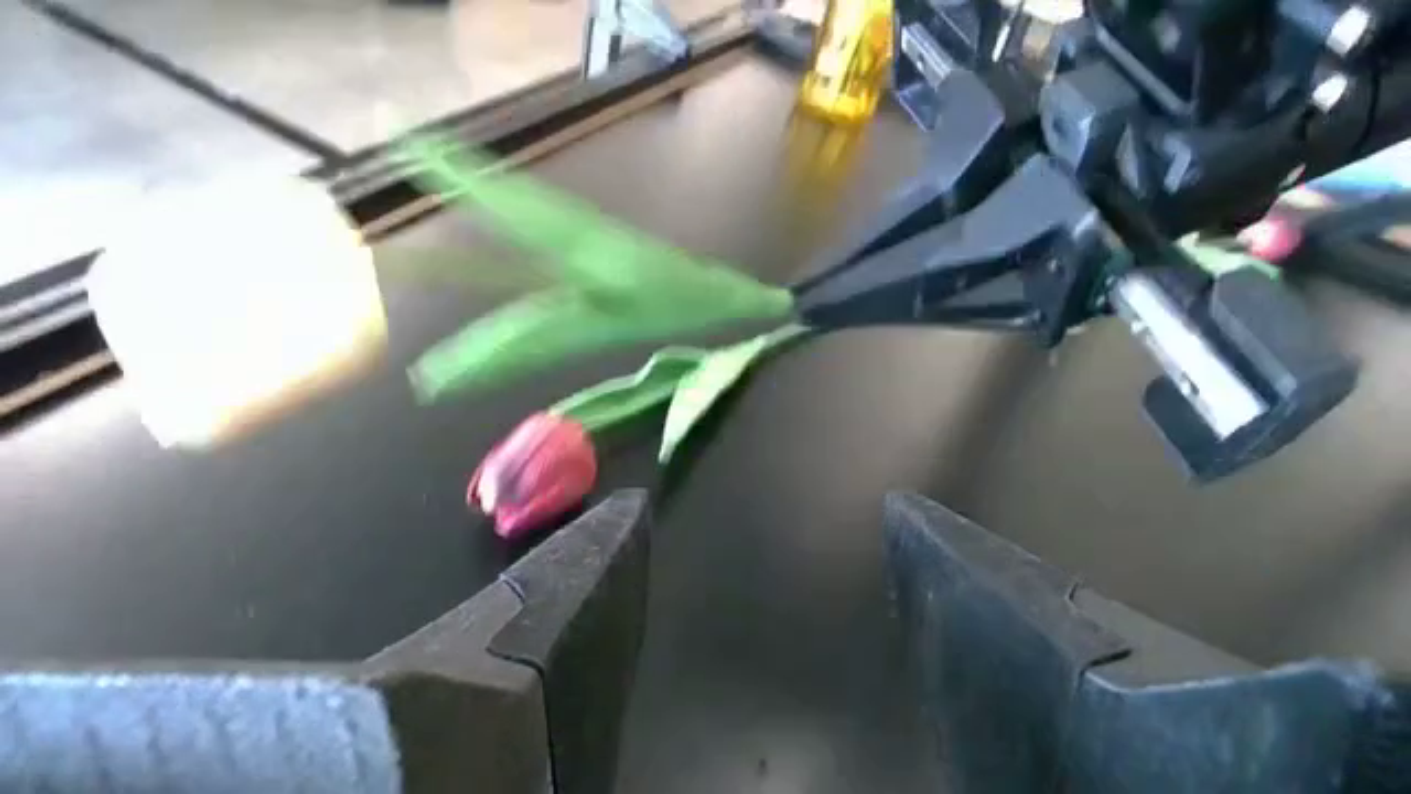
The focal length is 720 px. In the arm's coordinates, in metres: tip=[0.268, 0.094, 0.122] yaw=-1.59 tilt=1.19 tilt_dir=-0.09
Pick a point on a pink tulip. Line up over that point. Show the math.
Pink tulip: pixel (536, 468)
Spot straight below the gripper: below the image
Error right in the image ≈ -0.054 m
Error up in the image ≈ 0.100 m
Image right, in the arm's axes = (cos(yaw), sin(yaw)) = (cos(-1.59), sin(-1.59)) = (-0.019, -1.000)
Image up, in the arm's axes = (-sin(yaw), cos(yaw)) = (1.000, -0.019)
Move = error right × image right + error up × image up = -0.054 × (-0.019, -1.000) + 0.100 × (1.000, -0.019) = (0.101, 0.052) m
Target = tip + move = (0.268, 0.094) + (0.101, 0.052) = (0.369, 0.146) m
Length of the move = √(0.101² + 0.052²) = 0.114 m
Lined up already (within 0.02 m)? 0.114 ≥ 0.02, so no
